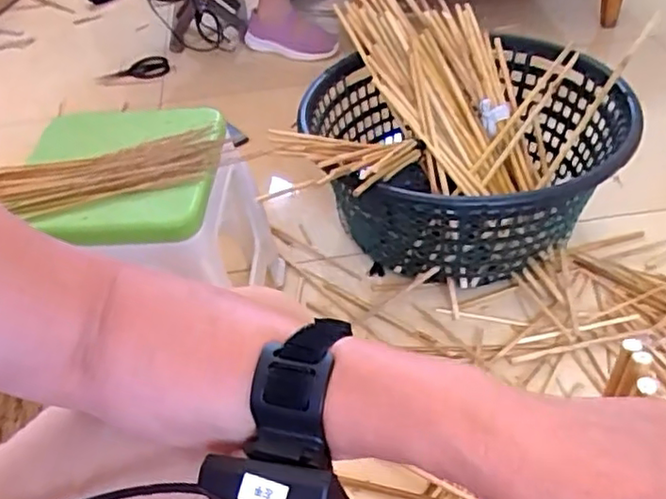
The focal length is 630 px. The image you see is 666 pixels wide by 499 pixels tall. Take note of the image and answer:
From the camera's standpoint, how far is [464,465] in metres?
0.256

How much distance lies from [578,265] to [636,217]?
6.67 inches

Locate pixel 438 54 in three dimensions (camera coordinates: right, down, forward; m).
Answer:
(0.187, -0.347, 1.143)

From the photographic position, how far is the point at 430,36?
115.0 cm

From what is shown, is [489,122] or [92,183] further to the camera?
[489,122]

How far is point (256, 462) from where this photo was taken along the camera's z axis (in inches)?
11.40

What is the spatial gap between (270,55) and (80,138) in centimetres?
78.6

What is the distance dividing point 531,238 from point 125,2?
1.561m

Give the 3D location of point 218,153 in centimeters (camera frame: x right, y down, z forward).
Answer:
(-13.6, -11.3, 74.8)

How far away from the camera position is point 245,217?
0.933 meters

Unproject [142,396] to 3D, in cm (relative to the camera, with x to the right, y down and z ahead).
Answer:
(-9.5, 7.3, 30.9)

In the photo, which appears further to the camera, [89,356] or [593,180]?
[593,180]

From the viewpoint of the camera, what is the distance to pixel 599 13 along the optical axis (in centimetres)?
177.6

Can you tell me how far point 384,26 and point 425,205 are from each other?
1.526 ft

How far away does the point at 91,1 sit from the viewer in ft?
6.518

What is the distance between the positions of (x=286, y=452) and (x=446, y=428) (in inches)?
3.13

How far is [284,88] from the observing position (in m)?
1.639

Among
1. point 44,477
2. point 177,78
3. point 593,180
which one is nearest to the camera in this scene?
point 44,477

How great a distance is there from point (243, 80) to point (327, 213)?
0.728 metres

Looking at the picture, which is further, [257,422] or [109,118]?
[109,118]

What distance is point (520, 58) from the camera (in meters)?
1.158

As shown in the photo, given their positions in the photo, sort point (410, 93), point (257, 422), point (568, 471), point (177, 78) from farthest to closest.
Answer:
point (177, 78), point (410, 93), point (257, 422), point (568, 471)

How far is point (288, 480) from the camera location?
0.279 metres
